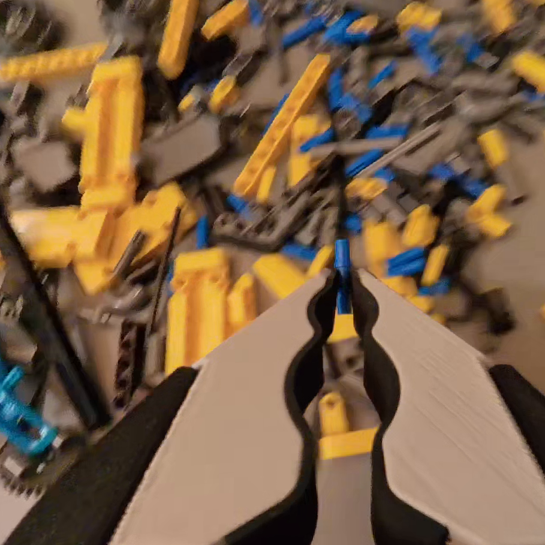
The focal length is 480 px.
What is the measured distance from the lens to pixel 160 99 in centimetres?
25.1

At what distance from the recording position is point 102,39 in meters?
0.286

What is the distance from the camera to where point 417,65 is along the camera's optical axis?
219 millimetres

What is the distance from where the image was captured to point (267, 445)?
0.253ft

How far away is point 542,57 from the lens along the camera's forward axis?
0.634ft

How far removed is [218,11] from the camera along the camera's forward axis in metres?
0.257

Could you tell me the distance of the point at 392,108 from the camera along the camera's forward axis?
0.690 ft

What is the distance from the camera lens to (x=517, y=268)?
175 mm

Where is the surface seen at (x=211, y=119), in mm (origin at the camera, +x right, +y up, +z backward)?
(-22, 63, -220)

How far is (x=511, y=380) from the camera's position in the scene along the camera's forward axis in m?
0.085
